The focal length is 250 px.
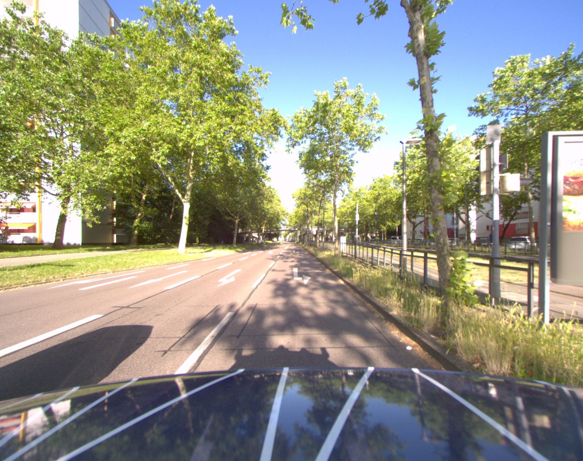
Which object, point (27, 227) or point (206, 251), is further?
point (27, 227)

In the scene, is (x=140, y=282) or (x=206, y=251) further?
(x=206, y=251)

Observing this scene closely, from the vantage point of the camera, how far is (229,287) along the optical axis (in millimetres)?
9103

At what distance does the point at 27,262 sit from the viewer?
44.4ft

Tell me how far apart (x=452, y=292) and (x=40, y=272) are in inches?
607

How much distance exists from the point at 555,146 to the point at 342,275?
715cm

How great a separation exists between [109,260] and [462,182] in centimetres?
1838

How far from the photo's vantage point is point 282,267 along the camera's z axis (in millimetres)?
15024

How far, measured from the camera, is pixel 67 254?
1829cm

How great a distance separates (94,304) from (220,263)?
1145cm

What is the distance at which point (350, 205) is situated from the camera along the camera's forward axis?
184 ft

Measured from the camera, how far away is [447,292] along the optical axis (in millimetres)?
4119

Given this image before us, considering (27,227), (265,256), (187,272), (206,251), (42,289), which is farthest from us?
(27,227)

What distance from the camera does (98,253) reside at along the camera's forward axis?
64.9 feet

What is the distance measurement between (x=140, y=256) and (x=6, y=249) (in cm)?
869

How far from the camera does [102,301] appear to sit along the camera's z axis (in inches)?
284

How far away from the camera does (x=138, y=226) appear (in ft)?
103

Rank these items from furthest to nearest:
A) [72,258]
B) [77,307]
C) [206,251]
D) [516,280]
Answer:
[206,251]
[72,258]
[77,307]
[516,280]

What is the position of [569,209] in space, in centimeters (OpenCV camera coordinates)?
(347, -25, 325)

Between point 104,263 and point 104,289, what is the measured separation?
6.69m

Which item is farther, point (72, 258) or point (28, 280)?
point (72, 258)

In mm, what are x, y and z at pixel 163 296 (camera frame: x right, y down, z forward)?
(-4105, 2114, 7823)

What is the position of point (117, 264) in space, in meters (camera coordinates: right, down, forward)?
(-10.40, 2.02, 14.61)
